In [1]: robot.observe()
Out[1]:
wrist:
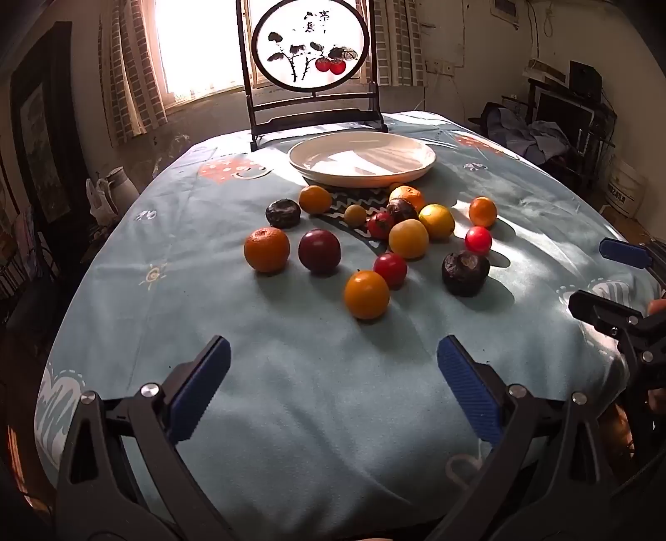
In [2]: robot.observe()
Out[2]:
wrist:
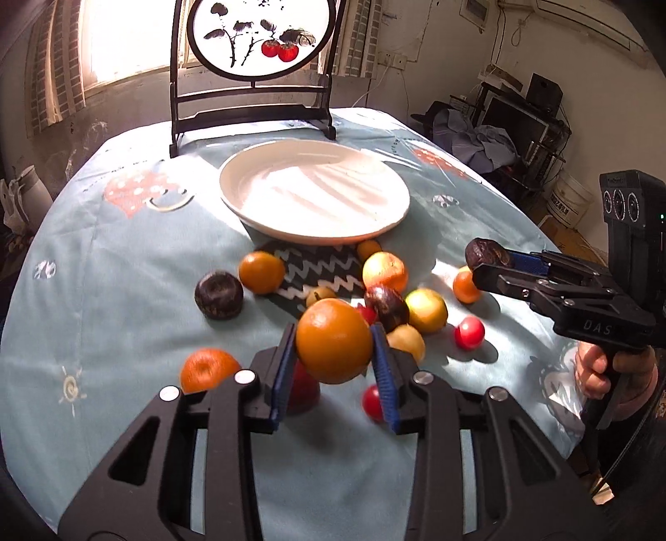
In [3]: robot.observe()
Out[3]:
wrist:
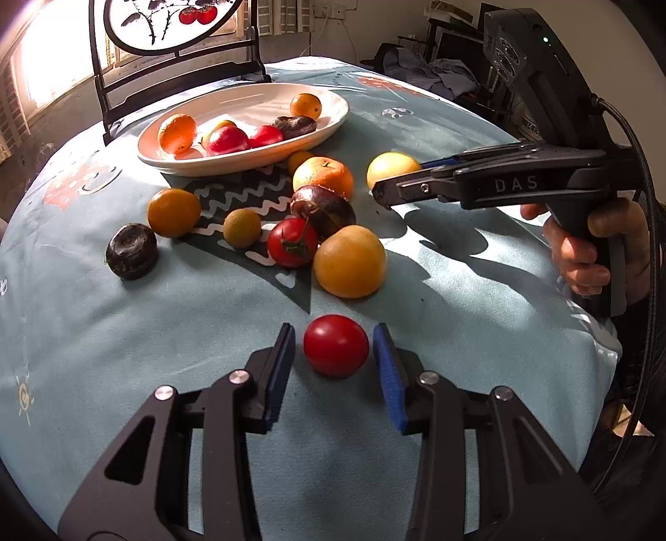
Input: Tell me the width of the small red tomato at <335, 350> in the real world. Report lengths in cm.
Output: 3.0 cm
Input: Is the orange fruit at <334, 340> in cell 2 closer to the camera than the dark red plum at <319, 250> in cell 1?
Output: yes
